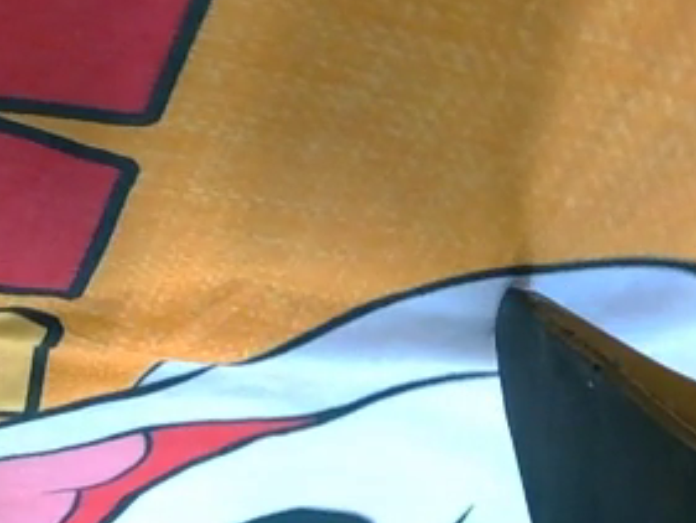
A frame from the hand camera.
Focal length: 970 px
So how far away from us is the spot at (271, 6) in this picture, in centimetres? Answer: It's about 10 centimetres away.
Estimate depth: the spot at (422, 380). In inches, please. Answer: About 7 inches.
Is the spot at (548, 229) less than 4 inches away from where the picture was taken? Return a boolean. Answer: false
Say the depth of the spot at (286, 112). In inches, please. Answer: Looks like 4 inches.
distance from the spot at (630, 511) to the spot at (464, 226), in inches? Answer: Close to 2 inches.
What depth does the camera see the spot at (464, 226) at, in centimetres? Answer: 13 centimetres from the camera.
